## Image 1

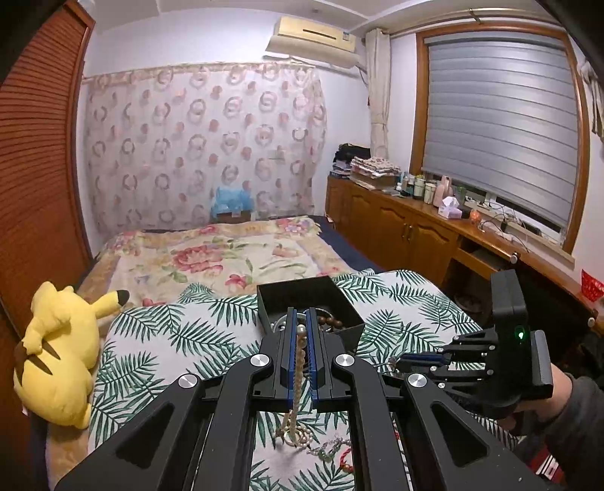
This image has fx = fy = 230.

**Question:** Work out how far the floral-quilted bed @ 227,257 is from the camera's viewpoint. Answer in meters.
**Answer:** 1.13

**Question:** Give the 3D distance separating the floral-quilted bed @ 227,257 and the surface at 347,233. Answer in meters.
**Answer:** 1.35

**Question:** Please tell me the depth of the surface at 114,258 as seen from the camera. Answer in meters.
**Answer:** 0.93

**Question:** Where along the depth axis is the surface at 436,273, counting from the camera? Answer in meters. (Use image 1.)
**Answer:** 1.30

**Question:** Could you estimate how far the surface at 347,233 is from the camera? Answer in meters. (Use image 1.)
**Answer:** 2.18

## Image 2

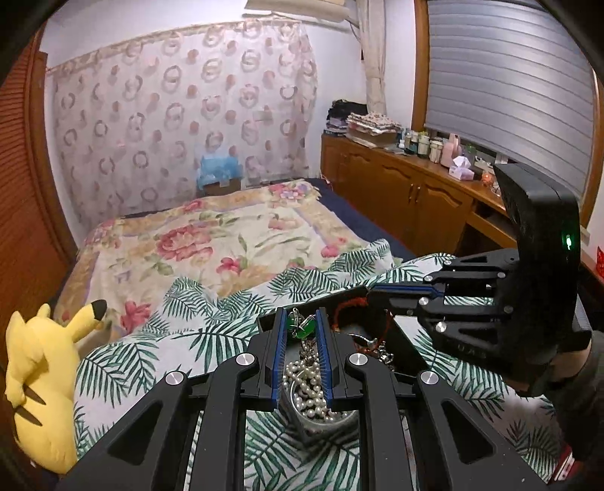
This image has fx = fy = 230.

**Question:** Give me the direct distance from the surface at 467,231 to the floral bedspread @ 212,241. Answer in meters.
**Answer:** 1.32

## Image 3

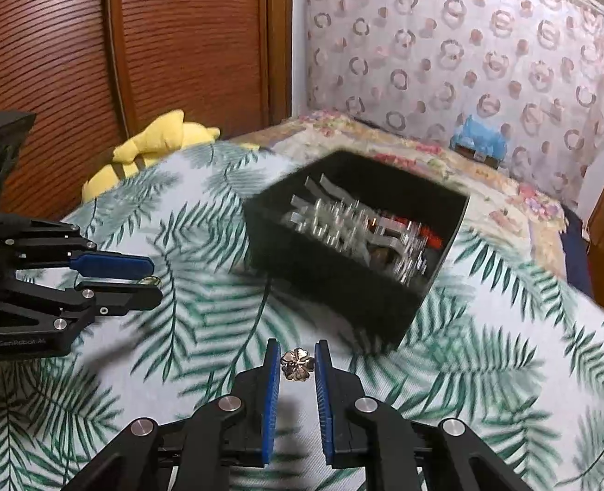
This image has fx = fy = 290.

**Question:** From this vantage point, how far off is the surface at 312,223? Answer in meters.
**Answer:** 0.23

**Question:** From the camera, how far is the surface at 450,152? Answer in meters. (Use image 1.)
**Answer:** 1.47

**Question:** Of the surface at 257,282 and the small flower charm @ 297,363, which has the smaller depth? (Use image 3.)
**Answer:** small flower charm @ 297,363

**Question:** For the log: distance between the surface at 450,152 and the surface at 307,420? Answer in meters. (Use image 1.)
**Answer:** 2.01

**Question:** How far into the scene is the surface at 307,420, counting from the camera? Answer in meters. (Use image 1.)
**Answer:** 0.23

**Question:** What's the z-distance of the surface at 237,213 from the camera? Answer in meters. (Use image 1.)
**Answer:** 1.97

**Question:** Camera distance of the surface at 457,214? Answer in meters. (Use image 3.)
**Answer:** 0.21

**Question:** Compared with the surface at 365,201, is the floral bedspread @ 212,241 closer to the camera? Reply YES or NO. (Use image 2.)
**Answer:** YES

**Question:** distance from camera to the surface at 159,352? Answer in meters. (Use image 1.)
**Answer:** 0.28

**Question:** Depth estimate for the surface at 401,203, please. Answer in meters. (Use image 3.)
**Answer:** 0.25

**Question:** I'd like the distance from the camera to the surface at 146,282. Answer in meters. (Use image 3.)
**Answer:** 0.18

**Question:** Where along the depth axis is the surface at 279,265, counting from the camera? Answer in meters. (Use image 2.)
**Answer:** 0.80

